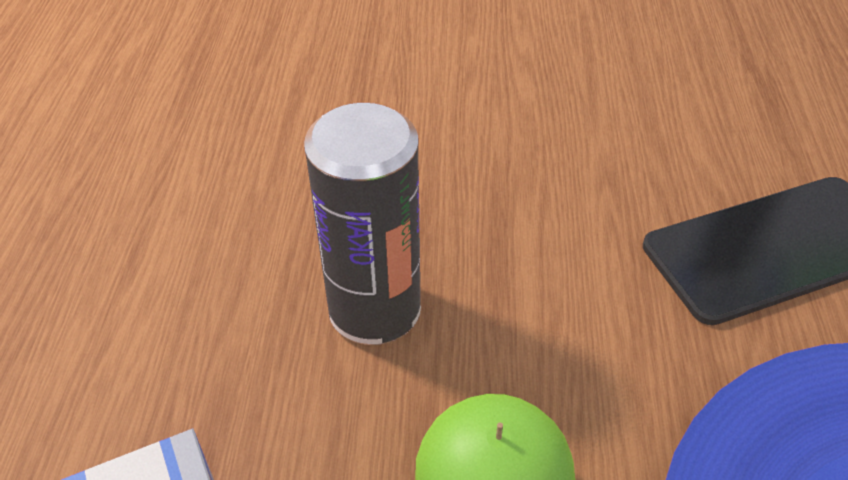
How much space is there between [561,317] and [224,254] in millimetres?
208

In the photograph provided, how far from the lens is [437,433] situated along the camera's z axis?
374 millimetres

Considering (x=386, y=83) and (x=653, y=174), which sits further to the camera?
(x=386, y=83)

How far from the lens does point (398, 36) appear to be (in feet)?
2.227

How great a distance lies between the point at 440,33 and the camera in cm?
68.1

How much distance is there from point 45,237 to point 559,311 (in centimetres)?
32.1

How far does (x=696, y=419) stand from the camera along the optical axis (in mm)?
424

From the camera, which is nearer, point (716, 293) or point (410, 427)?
point (410, 427)

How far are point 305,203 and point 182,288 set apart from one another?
0.097m

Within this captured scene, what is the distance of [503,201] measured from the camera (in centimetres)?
55.2

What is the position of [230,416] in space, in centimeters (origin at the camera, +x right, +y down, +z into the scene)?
(-10.1, 9.2, 44.5)

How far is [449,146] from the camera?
588 mm

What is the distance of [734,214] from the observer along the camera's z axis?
53.1 cm

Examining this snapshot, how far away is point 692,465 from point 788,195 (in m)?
0.217

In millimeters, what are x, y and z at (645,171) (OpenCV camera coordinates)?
(149, -46, 570)

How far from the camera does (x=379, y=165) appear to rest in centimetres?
37.9

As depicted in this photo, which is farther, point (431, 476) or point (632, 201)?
point (632, 201)
